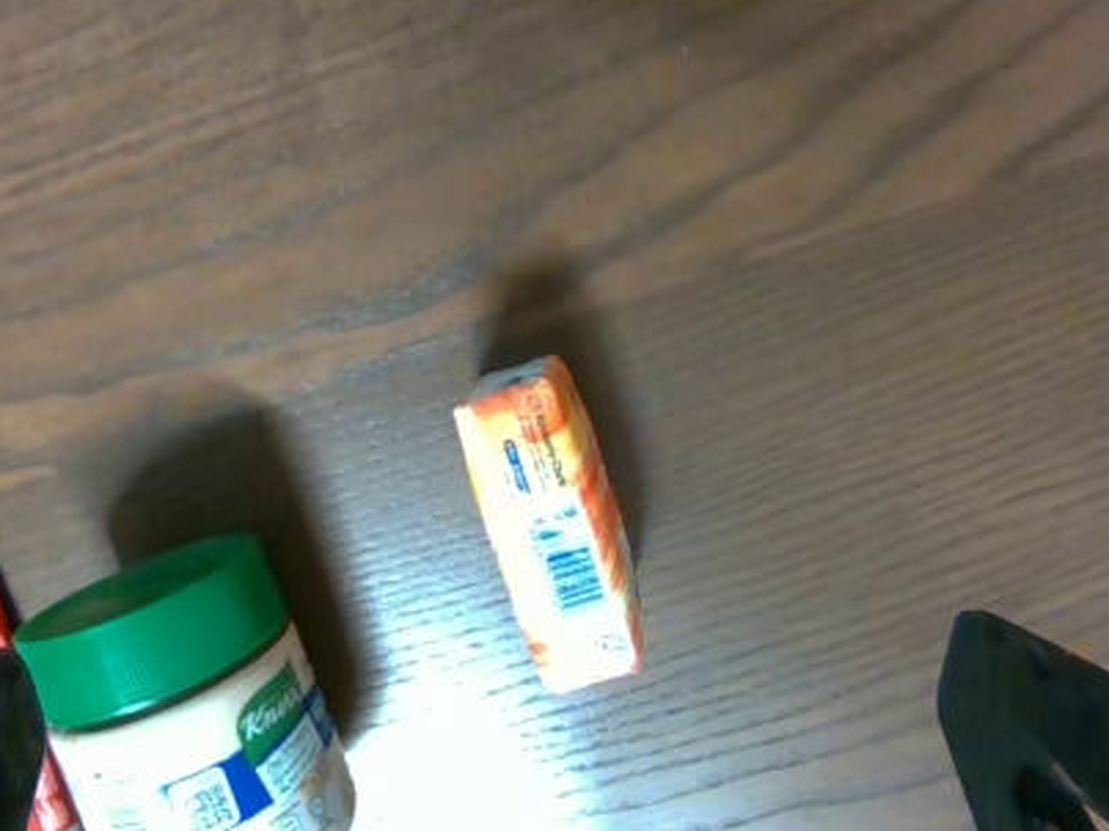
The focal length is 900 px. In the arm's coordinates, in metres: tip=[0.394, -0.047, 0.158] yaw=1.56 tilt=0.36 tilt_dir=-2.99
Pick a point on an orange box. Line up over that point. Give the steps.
Orange box: pixel (535, 460)
Spot straight below the gripper: (500, 498)
Error right in the picture ≈ 0.008 m
Error up in the picture ≈ 0.009 m
Picture right, in the arm's axes = (cos(yaw), sin(yaw)) = (cos(1.56), sin(1.56)) = (0.011, 1.000)
Picture up, in the arm's axes = (-sin(yaw), cos(yaw)) = (-1.000, 0.011)
Move = error right * picture right + error up * picture up = 0.008 * (0.011, 1.000) + 0.009 * (-1.000, 0.011) = (-0.009, 0.008) m
Goal = tip + move = (0.394, -0.047) + (-0.009, 0.008) = (0.385, -0.039) m
Distance to move = sqrt((-0.009)^2 + 0.008^2) = 0.012 m
Lined up to begin with (within 0.02 m)? 0.012 < 0.02, so yes
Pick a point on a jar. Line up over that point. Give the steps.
Jar: pixel (191, 730)
Spot straight below the gripper: (500, 498)
Error right in the picture ≈ -0.072 m
Error up in the picture ≈ -0.055 m
Picture right, in the arm's axes = (cos(yaw), sin(yaw)) = (cos(1.56), sin(1.56)) = (0.011, 1.000)
Picture up, in the arm's axes = (-sin(yaw), cos(yaw)) = (-1.000, 0.011)
Move = error right * picture right + error up * picture up = -0.072 * (0.011, 1.000) + (-0.055) * (-1.000, 0.011) = (0.054, -0.073) m
Goal = tip + move = (0.394, -0.047) + (0.054, -0.073) = (0.448, -0.120) m
Distance to move = sqrt(0.054^2 + (-0.073)^2) = 0.091 m
Lined up to begin with (within 0.02 m)? 0.091 >= 0.02, so no
